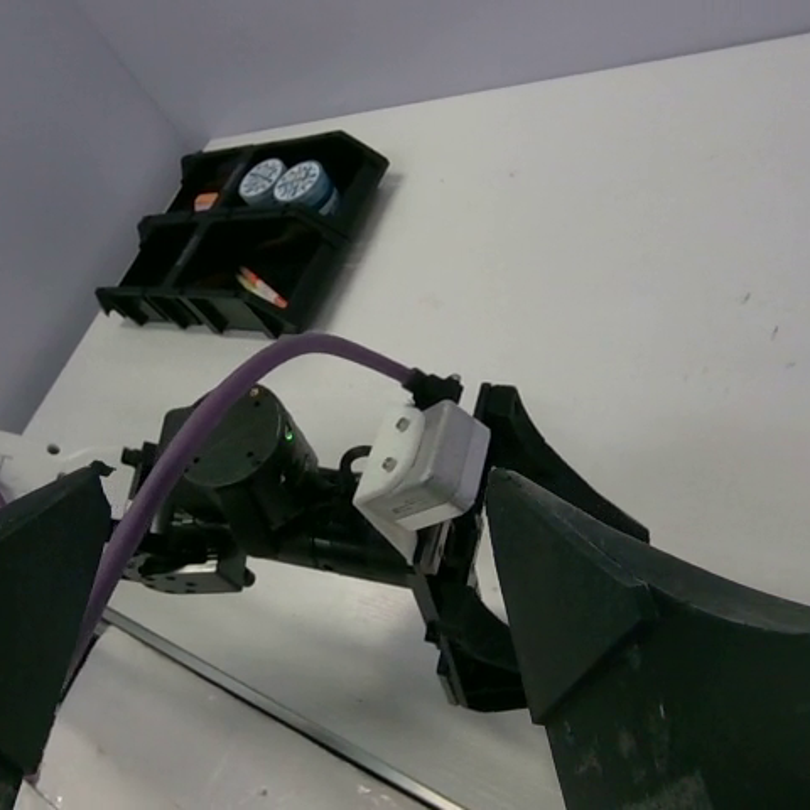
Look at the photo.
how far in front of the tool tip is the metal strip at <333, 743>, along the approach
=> 3 centimetres.
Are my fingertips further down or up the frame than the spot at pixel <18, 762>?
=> Up.
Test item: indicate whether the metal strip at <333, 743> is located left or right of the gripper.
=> Right.
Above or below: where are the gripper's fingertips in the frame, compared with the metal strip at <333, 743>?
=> Above.
